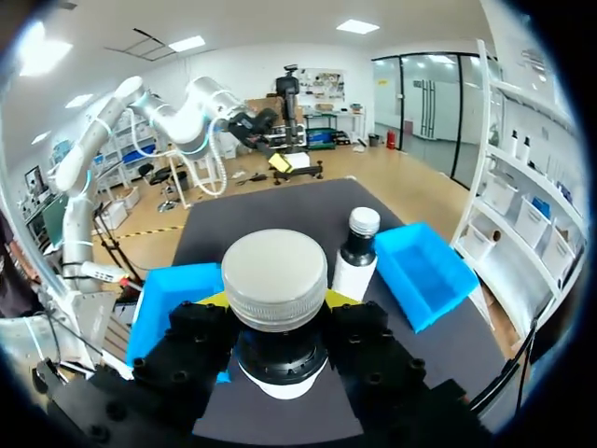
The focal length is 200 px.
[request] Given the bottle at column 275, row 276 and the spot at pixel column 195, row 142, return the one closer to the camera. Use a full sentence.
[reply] Of the bottle at column 275, row 276 and the spot at pixel column 195, row 142, the one in front from the camera's view is the bottle at column 275, row 276.
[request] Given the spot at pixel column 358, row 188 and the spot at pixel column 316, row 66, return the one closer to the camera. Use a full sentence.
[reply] Of the spot at pixel column 358, row 188 and the spot at pixel column 316, row 66, the one in front from the camera's view is the spot at pixel column 358, row 188.
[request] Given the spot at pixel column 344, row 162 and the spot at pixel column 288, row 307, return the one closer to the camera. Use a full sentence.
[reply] Of the spot at pixel column 344, row 162 and the spot at pixel column 288, row 307, the one in front from the camera's view is the spot at pixel column 288, row 307.
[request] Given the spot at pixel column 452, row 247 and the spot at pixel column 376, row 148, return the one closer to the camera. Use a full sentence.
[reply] Of the spot at pixel column 452, row 247 and the spot at pixel column 376, row 148, the one in front from the camera's view is the spot at pixel column 452, row 247.
